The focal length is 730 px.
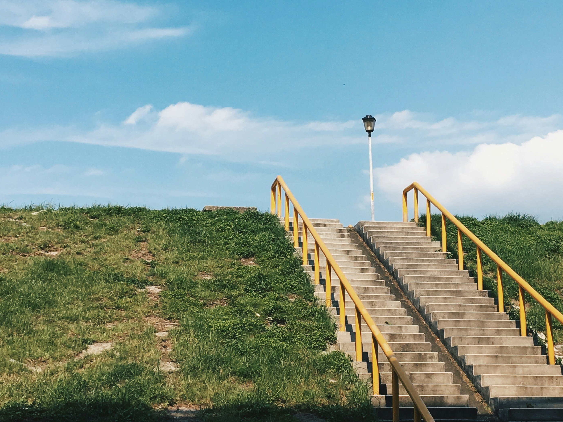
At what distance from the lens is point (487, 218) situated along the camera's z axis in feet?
66.6

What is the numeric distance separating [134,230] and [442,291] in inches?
303

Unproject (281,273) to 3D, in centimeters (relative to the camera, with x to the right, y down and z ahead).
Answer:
(1, 128, 1508)

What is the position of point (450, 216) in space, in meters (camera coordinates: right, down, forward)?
(3.70, 0.11, 15.83)

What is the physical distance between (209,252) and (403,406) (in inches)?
279

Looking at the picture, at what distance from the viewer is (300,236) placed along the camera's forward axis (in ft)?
56.8

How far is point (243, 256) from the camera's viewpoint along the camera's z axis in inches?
636

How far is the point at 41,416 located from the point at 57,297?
4107 mm

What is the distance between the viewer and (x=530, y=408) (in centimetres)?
1045

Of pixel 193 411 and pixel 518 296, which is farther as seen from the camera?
pixel 518 296

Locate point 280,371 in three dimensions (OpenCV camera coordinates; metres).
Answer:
(-0.01, 2.42, 11.06)

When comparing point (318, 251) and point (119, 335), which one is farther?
point (318, 251)

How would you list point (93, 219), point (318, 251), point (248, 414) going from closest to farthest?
point (248, 414) → point (318, 251) → point (93, 219)

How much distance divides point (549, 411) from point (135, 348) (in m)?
6.36

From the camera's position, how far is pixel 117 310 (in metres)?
13.2

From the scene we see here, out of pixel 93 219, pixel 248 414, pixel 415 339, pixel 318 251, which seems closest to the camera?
pixel 248 414

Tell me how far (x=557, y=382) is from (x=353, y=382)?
10.9 feet

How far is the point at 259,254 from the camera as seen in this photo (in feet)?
52.9

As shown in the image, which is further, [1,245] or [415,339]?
[1,245]

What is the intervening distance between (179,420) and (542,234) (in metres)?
12.5

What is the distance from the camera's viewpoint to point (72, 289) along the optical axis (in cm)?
1391

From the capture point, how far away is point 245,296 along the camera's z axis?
1389 centimetres

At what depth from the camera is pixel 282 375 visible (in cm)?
1094
